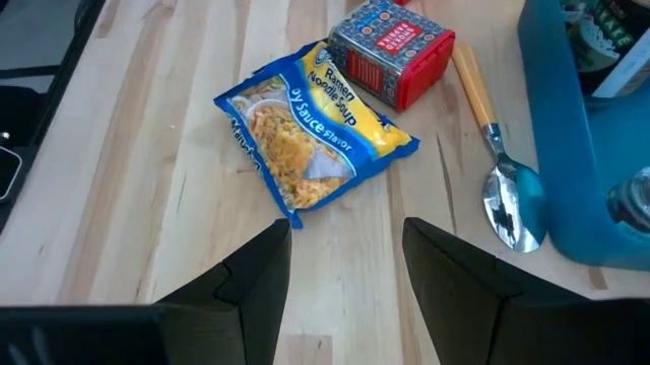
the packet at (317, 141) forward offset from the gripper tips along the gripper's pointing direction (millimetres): 137
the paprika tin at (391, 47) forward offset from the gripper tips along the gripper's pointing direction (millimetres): 182
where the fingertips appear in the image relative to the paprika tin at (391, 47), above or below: below
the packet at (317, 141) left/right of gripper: left
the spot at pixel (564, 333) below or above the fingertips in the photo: below
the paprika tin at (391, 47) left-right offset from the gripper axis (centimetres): right: 4.2
